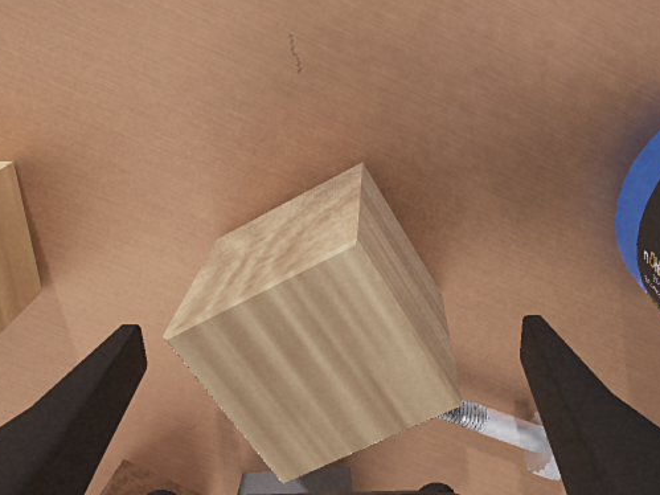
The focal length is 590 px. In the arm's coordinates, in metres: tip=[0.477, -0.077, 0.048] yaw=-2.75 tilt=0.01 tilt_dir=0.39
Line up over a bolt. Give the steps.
Bolt: pixel (509, 433)
Going straight down, the gripper lands at: (342, 266)
Offset right in the image ≈ 0.049 m
Offset up in the image ≈ -0.048 m
Image right, in the arm's axes = (cos(yaw), sin(yaw)) = (cos(-2.75), sin(-2.75)) = (-0.924, -0.382)
Image up, in the arm's axes = (-sin(yaw), cos(yaw)) = (0.382, -0.924)
Move = offset right × image right + offset up × image up = 0.049 × (-0.924, -0.382) + (-0.048) × (0.382, -0.924) = (-0.064, 0.026) m
New position = tip + move = (0.477, -0.077) + (-0.064, 0.026) = (0.413, -0.051) m
Distance to move = √((-0.064)² + 0.026²) = 0.069 m
Lined up before moving (within 0.02 m)? 0.069 ≥ 0.02, so no
